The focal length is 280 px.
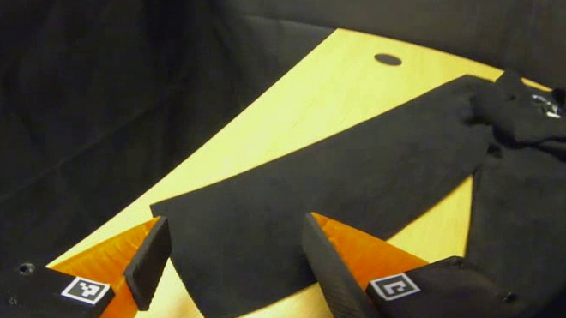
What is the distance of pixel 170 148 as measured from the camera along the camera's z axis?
62.7 cm

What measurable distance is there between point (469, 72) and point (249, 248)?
1.683 ft

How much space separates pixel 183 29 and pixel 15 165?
52.5 centimetres

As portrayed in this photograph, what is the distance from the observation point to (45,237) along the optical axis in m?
0.354

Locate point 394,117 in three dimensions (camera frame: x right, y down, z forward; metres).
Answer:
(0.130, -0.047, 0.292)

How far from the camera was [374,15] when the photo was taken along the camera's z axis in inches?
20.75

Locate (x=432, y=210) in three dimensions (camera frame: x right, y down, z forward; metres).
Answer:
(0.126, 0.055, 0.202)

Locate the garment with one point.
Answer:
(538, 195)

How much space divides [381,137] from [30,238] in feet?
1.942

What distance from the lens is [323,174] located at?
23.2cm

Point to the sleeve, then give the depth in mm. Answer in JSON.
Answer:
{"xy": [322, 195], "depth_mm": 216}

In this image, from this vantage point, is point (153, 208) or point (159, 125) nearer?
point (153, 208)

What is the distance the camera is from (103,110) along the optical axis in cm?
41.5

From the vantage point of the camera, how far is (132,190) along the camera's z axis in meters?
0.552

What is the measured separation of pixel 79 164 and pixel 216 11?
0.604 meters

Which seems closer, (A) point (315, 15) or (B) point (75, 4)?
(B) point (75, 4)

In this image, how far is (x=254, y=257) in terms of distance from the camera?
17.4 centimetres

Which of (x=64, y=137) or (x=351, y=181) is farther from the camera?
(x=64, y=137)

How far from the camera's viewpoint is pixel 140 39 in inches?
17.02
